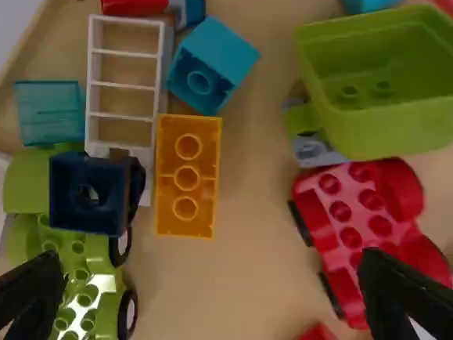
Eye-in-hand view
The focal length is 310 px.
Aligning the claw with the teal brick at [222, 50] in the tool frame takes 0.5 cm right and 5.3 cm up.
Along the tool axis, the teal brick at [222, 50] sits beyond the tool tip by 8.2 cm.
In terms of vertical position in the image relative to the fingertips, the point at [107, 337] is further down.
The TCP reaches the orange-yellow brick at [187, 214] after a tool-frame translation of 1.2 cm left, 2.6 cm down and 6.1 cm forward.
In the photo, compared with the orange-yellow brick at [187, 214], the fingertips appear lower.
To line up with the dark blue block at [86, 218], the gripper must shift left.
